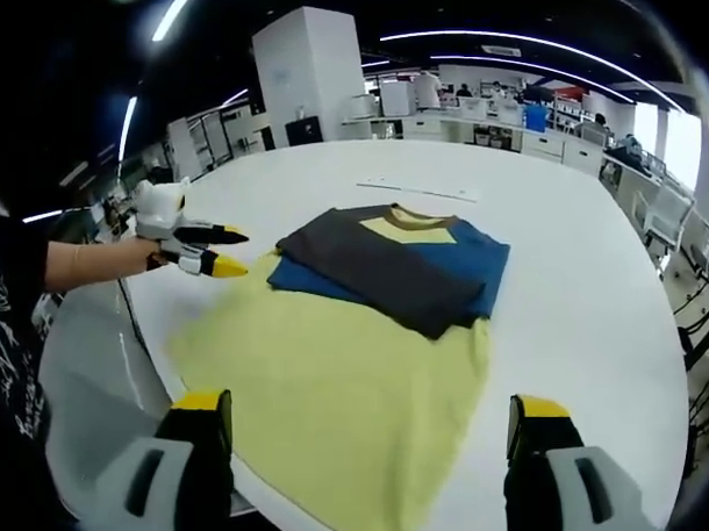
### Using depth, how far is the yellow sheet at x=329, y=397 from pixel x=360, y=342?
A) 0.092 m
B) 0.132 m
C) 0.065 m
C

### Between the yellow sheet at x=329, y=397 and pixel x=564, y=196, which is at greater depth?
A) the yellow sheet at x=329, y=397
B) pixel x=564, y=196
B

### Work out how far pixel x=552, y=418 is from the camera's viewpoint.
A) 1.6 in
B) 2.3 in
B

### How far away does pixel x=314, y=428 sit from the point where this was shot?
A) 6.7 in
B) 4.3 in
A

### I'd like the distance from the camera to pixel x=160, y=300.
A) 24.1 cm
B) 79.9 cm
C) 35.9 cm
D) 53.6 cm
C

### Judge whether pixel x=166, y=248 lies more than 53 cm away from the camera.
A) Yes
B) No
B

